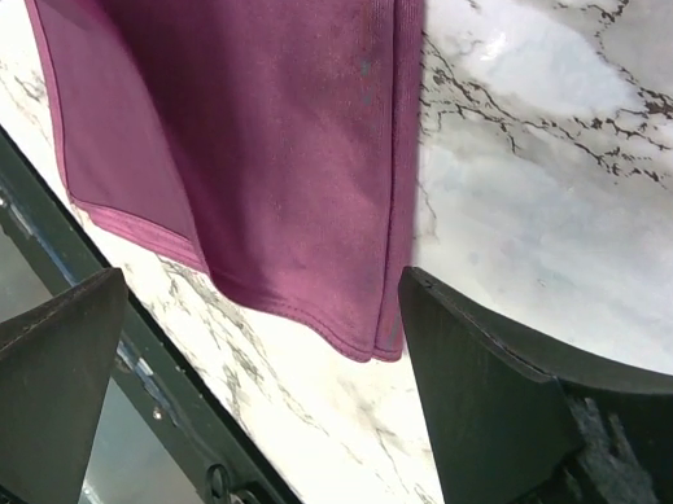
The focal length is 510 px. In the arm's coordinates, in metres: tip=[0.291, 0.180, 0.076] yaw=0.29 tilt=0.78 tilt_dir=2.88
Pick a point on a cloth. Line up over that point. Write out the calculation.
Cloth: at (230, 42)
Where the gripper would land: (367, 206)
Offset right in the picture ≈ -0.067 m
Offset up in the picture ≈ 0.051 m
Picture right, in the arm's axes = (cos(yaw), sin(yaw)) = (cos(0.29), sin(0.29)) = (0.958, 0.286)
Picture up, in the arm's axes = (-sin(yaw), cos(yaw)) = (-0.286, 0.958)
Move = offset right × picture right + offset up × picture up = -0.067 × (0.958, 0.286) + 0.051 × (-0.286, 0.958) = (-0.079, 0.030) m
Goal = tip + move = (0.291, 0.180) + (-0.079, 0.030) = (0.212, 0.210) m
Length of the move = √((-0.079)² + 0.030²) = 0.085 m
Lined up already (within 0.02 m)? 0.085 ≥ 0.02, so no
